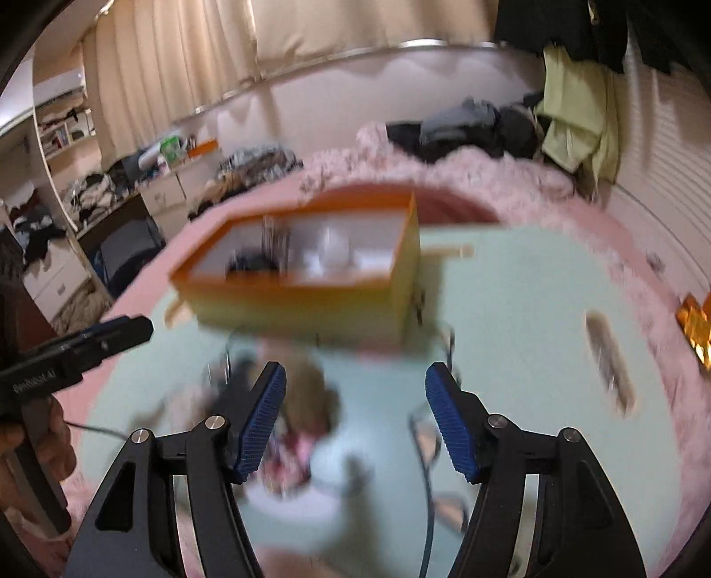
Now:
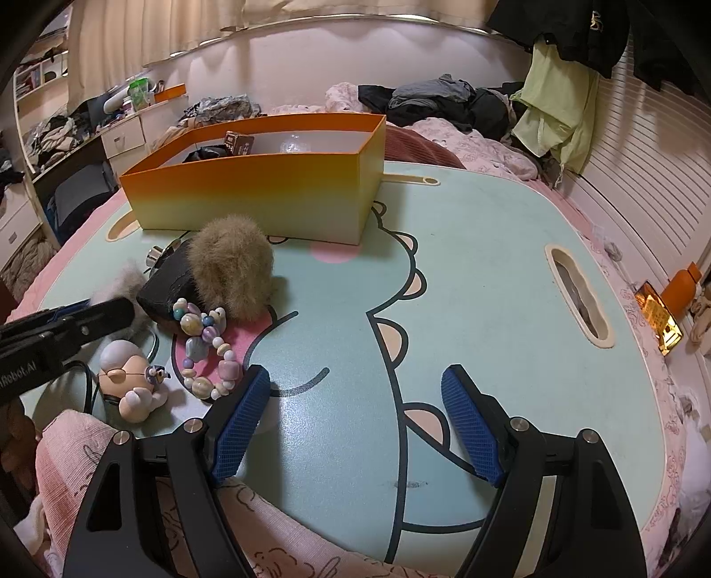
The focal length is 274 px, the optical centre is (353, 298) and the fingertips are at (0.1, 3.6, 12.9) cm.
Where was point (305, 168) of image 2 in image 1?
[343, 295]
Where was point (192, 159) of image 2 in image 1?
[236, 274]
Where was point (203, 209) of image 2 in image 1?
[252, 315]
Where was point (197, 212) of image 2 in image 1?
[246, 316]
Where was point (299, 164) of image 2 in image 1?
[337, 292]
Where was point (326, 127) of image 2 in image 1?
[361, 214]
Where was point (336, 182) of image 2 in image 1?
[372, 302]
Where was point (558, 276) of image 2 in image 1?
[592, 348]
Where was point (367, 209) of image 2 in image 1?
[406, 306]
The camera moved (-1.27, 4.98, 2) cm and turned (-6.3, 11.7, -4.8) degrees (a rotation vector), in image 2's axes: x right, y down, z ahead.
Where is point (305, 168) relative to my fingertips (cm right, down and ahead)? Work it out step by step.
Same point in image 1: (343, 295)
Lens distortion: too large to triangulate
Estimated depth: about 14.5 cm
Right of the camera: about -2.7 cm
Down from the camera: about -7.5 cm
From the fingertips = (right, down, depth) - fingertips = (-2.7, -7.5, 14.5) - (0.1, 3.6, 12.9) = (-2.8, -11.1, 1.6) cm
If I closed now, would that point be between the fingertips? no
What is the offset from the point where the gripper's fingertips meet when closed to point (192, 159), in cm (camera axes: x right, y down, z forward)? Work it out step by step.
Same point in image 1: (236, 274)
Lens distortion: too large to triangulate
Estimated depth: about 16.6 cm
Right of the camera: about -12.5 cm
Down from the camera: about -10.7 cm
From the fingertips = (right, down, depth) - fingertips = (-12.5, -10.7, 16.6) - (0.1, 3.6, 12.9) = (-12.6, -14.3, 3.7) cm
If I closed now, would that point be between the fingertips? no
